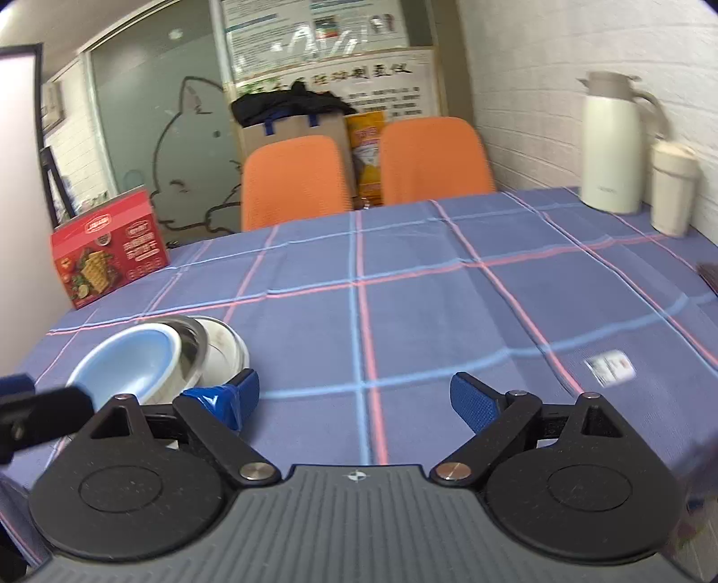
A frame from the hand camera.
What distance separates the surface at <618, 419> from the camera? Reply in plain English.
The surface at <618, 419> sits about 65 mm away.
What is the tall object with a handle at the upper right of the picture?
A white jug
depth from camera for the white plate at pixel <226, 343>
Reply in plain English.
Estimated at 255 mm.
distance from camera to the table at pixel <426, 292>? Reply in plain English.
Approximately 341 mm.
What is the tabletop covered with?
A blue checked tablecloth
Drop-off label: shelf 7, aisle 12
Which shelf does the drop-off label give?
The label gives shelf 7.
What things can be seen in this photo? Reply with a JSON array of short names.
["table with a checked cloth", "orange chairs", "red box", "bowls", "white jug", "lidded white container", "cardboard box", "black gripper fingers", "white brick wall"]
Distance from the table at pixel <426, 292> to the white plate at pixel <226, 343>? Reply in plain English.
It comes to 202 mm.
